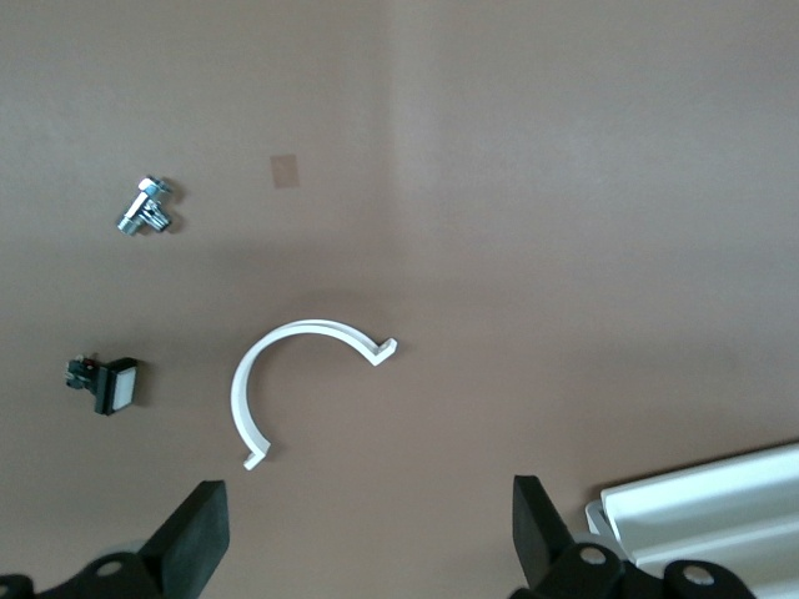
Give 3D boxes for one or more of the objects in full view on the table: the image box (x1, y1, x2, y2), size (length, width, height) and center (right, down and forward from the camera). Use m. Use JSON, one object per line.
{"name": "black plastic part", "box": [95, 357, 137, 416], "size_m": [0.051, 0.022, 0.035], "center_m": [-0.278, 0.083, 0.474]}
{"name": "white curved plastic part", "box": [231, 319, 397, 470], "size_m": [0.194, 0.093, 0.022], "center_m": [-0.104, 0.074, 0.478]}

